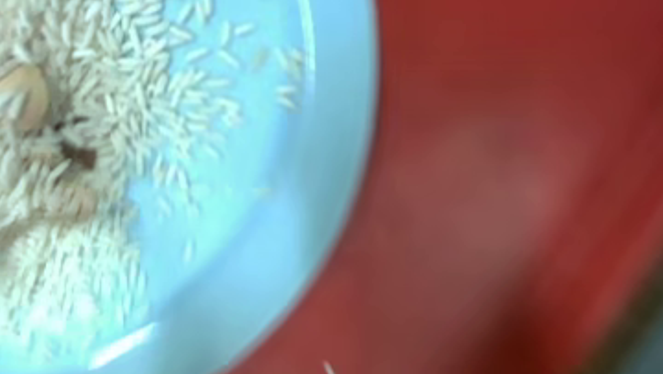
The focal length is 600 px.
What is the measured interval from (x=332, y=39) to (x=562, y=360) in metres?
0.151

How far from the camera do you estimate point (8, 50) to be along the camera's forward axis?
138 millimetres

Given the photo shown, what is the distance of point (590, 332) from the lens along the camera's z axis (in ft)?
0.731

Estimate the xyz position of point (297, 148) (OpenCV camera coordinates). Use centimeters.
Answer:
(-1.0, -1.0, 16.2)

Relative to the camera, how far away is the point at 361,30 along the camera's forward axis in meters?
0.149

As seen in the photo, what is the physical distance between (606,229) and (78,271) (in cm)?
17.2

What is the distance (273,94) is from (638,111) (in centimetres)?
12.3

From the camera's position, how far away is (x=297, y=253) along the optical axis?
166 millimetres

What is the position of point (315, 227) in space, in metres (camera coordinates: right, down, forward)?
(-0.005, 0.011, 0.165)

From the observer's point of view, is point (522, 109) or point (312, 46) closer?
point (312, 46)

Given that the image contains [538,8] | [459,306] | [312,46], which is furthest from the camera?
[459,306]

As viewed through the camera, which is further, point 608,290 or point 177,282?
point 608,290

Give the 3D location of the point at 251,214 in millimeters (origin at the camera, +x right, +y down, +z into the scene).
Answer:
(-22, 8, 165)

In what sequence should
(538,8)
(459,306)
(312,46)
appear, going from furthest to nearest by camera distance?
(459,306) > (538,8) > (312,46)

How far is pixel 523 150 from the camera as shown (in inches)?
7.75

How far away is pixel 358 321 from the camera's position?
19.8 centimetres

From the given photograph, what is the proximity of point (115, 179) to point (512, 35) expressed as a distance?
12.2cm

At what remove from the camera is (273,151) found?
0.533ft

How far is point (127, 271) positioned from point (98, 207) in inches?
0.79

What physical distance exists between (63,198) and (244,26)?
6.3cm

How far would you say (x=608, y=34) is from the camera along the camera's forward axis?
19.2 centimetres

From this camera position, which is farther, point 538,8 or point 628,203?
point 628,203

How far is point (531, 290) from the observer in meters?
0.212
